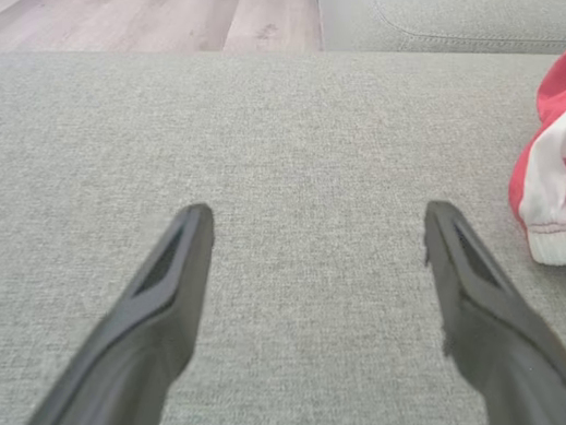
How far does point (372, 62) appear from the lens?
390mm

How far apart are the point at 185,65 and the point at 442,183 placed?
0.22 m

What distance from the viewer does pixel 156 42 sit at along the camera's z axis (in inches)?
57.25

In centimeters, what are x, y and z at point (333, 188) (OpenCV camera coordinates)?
(2.3, -1.1, 24.6)

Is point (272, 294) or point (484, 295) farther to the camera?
point (272, 294)

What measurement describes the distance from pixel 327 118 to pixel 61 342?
180 millimetres

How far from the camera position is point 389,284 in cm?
20.1

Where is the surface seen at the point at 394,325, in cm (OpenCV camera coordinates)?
(3.9, 3.9, 18.7)

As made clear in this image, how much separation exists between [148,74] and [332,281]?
235 millimetres

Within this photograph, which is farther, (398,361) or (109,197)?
(109,197)

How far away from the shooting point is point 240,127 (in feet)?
0.97

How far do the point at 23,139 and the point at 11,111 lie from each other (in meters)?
0.04

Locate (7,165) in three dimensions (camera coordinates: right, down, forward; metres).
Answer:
(-0.137, -0.024, 0.271)

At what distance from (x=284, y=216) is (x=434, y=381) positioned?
0.09 metres

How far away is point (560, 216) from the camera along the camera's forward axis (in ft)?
0.61

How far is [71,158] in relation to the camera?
274 mm

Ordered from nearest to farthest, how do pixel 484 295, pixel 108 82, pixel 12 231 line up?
pixel 484 295 < pixel 12 231 < pixel 108 82

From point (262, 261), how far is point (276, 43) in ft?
4.41

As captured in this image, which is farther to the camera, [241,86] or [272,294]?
[241,86]

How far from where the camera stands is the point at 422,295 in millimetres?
196

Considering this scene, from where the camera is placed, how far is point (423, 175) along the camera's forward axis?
25.3 cm

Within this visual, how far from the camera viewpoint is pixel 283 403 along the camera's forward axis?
0.17 metres

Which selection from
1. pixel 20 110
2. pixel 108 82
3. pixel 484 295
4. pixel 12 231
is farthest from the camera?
pixel 108 82
